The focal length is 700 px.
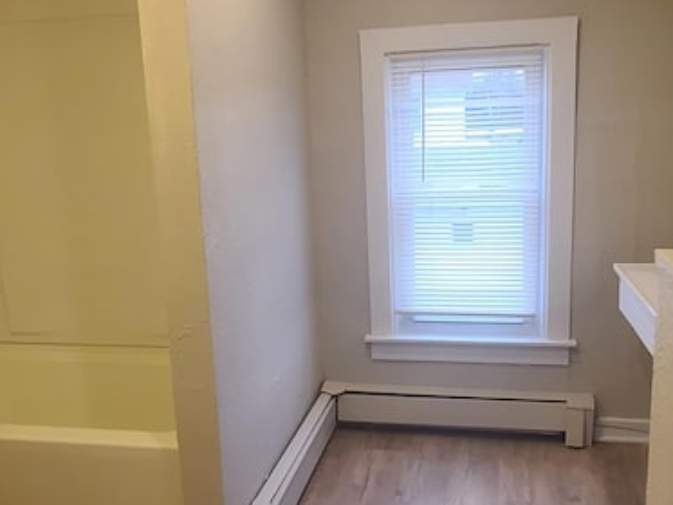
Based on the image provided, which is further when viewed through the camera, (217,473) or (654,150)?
(654,150)

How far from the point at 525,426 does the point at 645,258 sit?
2.87ft

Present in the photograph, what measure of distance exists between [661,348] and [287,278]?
1.76 m

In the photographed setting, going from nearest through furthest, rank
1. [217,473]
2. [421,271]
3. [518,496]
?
1. [217,473]
2. [518,496]
3. [421,271]

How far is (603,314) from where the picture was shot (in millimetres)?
2921

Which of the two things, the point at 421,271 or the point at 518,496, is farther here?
the point at 421,271

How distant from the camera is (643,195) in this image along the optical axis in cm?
277

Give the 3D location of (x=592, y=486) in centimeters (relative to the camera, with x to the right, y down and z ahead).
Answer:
(98, 90, 265)

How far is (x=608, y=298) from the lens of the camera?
290 cm

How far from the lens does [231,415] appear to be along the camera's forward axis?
6.91 ft

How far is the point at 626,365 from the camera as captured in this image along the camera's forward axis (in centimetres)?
294

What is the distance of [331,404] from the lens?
312 cm

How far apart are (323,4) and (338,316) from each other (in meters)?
1.36

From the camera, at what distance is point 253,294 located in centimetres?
232

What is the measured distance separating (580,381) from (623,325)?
12.1 inches

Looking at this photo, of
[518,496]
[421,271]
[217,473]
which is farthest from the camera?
[421,271]

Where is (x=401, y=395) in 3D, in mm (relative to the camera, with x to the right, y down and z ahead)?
(294, 645, 3137)

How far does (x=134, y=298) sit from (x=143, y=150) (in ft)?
1.96

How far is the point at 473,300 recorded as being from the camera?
306 cm

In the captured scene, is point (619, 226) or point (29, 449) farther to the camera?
point (619, 226)

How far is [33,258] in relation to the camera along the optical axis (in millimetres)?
2912

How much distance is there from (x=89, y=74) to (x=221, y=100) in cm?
95

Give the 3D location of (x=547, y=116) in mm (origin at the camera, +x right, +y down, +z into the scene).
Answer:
(851, -549, 2787)
